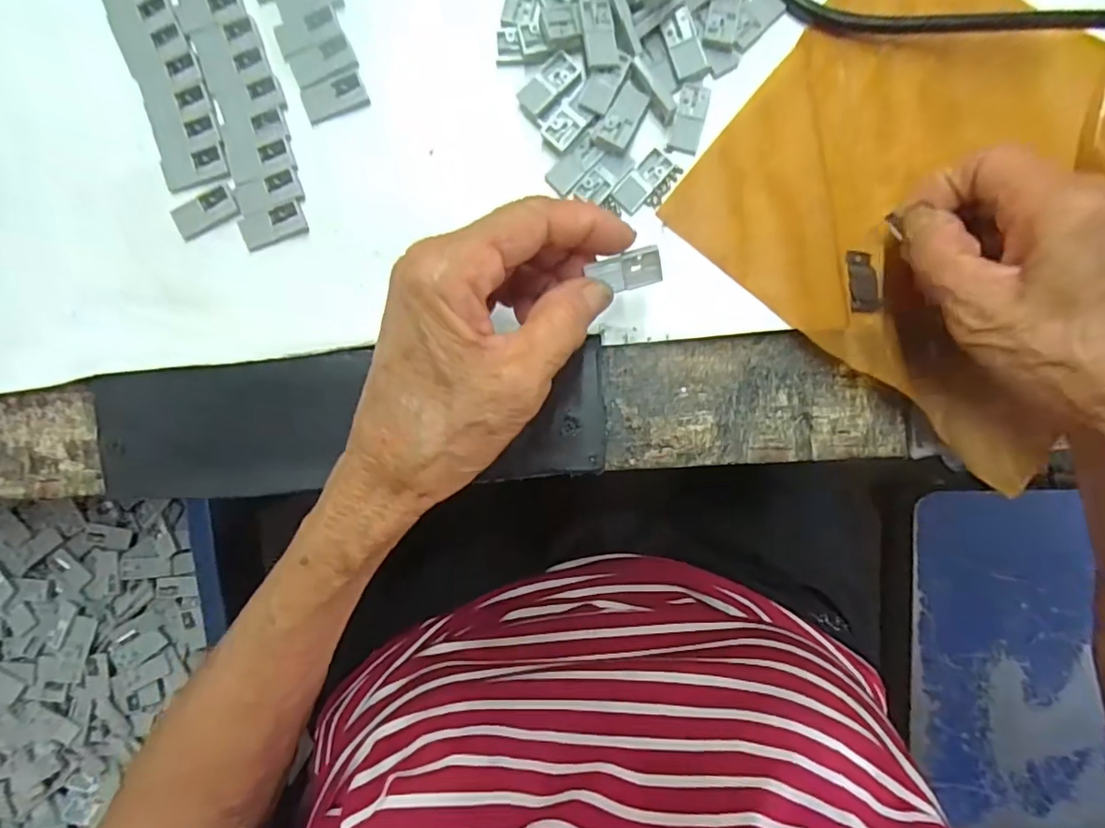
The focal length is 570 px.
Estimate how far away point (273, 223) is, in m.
0.248
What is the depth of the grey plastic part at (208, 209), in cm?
24.7
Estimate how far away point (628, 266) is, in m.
0.204
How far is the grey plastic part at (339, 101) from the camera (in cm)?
24.9
